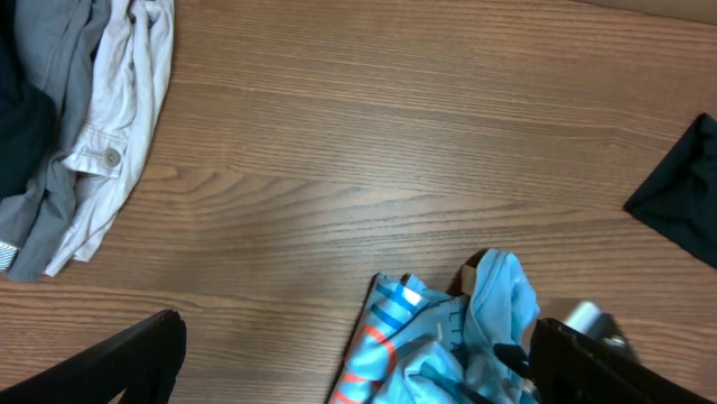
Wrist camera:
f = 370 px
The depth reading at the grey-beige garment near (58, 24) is 28.1 cm.
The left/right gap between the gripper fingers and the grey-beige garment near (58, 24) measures 23.4 cm left.
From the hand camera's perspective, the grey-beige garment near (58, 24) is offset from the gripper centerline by 7.4 cm up.
